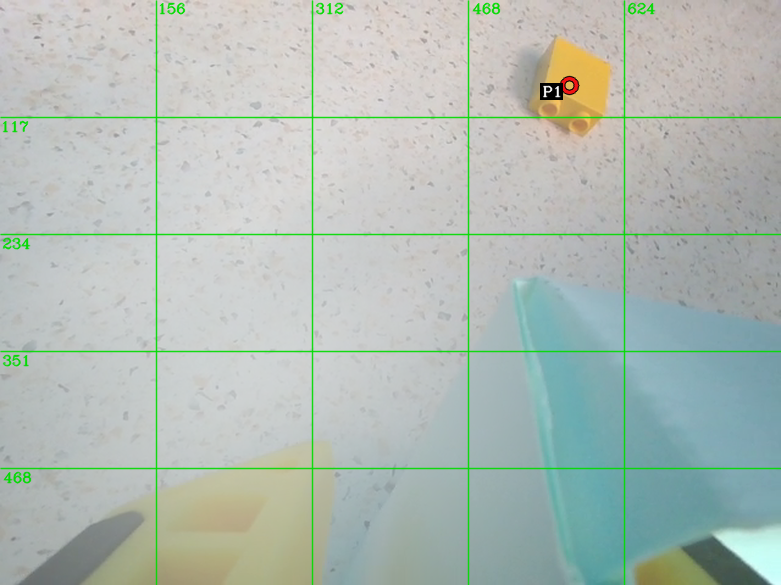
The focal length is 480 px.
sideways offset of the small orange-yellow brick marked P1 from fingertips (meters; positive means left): -0.08
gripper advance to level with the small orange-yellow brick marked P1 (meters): 0.17
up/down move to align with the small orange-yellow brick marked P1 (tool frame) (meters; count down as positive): -0.06
